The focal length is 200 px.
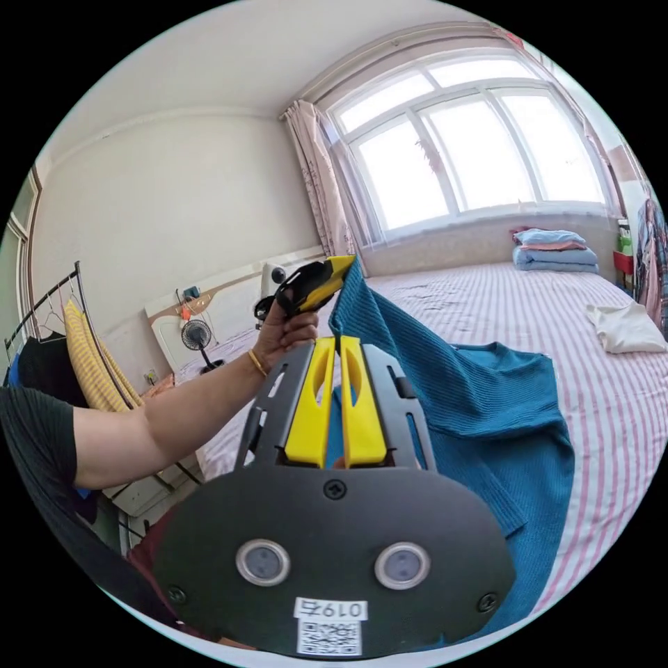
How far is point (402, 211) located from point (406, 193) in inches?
11.35

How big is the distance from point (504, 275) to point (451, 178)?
67.47 inches

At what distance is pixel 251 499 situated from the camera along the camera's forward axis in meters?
0.041

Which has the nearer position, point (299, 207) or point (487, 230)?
point (487, 230)

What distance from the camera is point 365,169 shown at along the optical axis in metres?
2.431

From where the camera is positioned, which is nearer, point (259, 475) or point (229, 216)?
point (259, 475)

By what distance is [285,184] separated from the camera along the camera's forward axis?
8.214 ft

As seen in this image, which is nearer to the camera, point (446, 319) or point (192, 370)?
point (446, 319)

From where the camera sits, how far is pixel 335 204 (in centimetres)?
250.8

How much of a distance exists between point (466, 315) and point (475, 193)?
2.255 metres

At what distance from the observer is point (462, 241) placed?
1939 mm

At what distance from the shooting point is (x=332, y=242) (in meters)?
2.836

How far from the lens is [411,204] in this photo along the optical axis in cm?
236.7

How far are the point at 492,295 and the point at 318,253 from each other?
8.585 ft

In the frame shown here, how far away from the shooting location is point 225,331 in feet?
6.806

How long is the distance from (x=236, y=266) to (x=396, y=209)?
245.4 cm

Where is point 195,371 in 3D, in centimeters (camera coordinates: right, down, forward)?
(-125.3, 27.5, 145.2)

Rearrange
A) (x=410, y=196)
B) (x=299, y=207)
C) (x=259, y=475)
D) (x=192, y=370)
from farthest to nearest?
(x=299, y=207) → (x=410, y=196) → (x=192, y=370) → (x=259, y=475)

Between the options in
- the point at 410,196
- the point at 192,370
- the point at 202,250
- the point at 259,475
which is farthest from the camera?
the point at 410,196

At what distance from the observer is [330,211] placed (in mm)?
2590

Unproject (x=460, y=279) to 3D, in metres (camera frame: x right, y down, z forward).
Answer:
(1.097, -0.542, 1.516)

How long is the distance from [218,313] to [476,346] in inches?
93.22

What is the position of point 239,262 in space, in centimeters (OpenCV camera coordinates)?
(-124.6, -97.7, 219.8)
